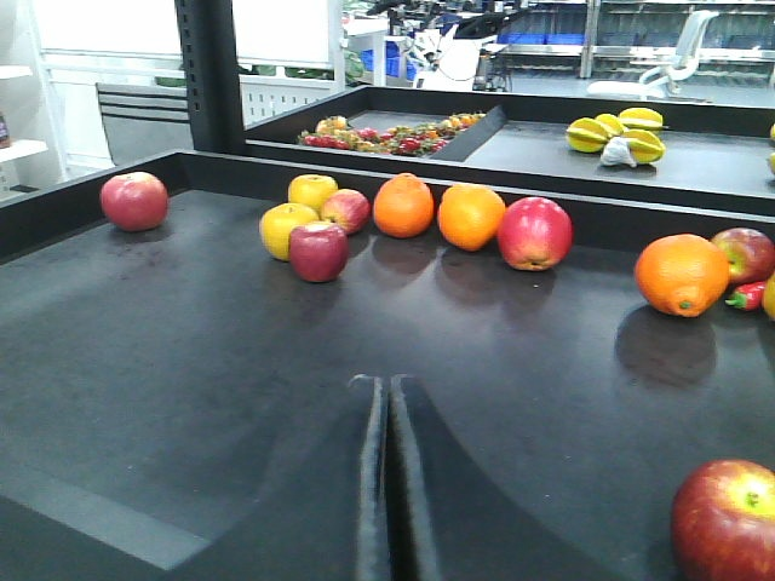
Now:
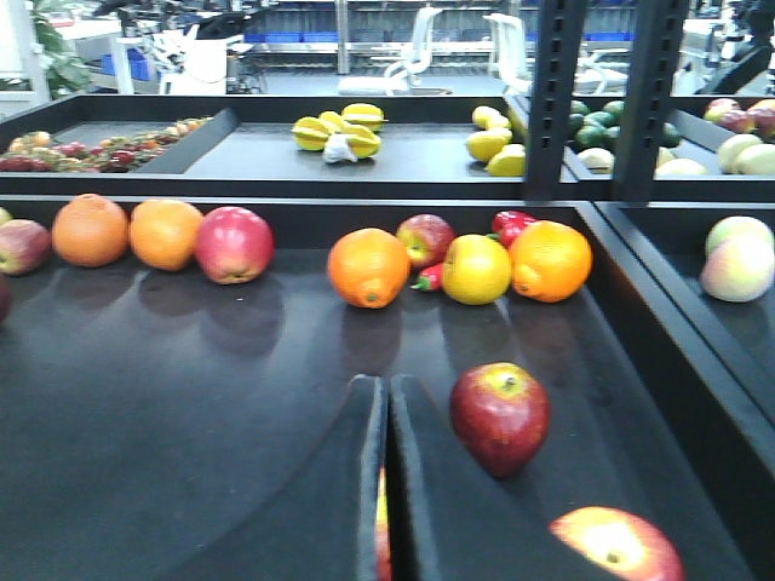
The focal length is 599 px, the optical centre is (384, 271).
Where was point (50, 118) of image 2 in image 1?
[346, 104]
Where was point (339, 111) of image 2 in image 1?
[617, 114]
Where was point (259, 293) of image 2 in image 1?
[553, 283]
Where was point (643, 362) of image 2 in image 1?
out of view
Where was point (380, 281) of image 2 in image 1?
[698, 290]
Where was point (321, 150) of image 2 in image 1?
[597, 152]
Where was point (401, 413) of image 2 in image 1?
on the gripper
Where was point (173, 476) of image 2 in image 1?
[508, 430]
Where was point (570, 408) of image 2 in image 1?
out of view
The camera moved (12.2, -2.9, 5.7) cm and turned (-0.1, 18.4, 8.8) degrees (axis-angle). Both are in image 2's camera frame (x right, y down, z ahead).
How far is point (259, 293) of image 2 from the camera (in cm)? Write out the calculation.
In image 1: (553, 283)
Lens distortion: small
Corrected for the turn = (553, 283) rotated by (0.1, -18.4, -8.8) degrees = (357, 271)
Shift in x = 357 − 259 = 98 px
Pixels from centre = 357 − 384 = -27 px
Depth = (focal length × move right − pixels from centre × move ahead) ÷ shift = (599 × 12.2 − (-27) × 5.7) ÷ 98 = (7307.8 − (-153.9)) ÷ 98 = 7461.7 ÷ 98 = 76.1 cm
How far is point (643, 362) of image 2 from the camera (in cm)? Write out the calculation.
In image 1: out of view, so can't triangulate
Estimated depth ≈ 58.1 cm
